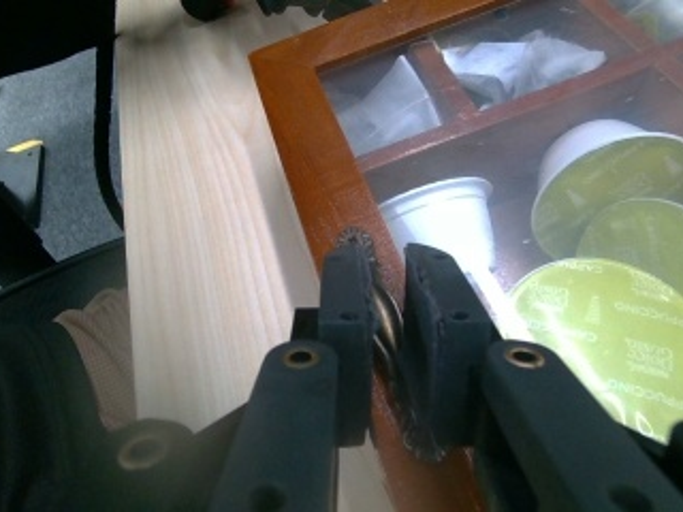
The camera sees the spot at (103, 254) at a depth of 41 cm.
A string stretched from the spot at (159, 237) to the spot at (447, 114) would measure 15 cm.
The spot at (447, 114) has a depth from the camera of 16 cm.
As the crow flies, the spot at (3, 116) to the spot at (103, 254) is 160 cm.
The camera is separated from the spot at (334, 299) by 8 cm.
The spot at (334, 299) lies at a distance from the spot at (122, 348) of about 29 cm.
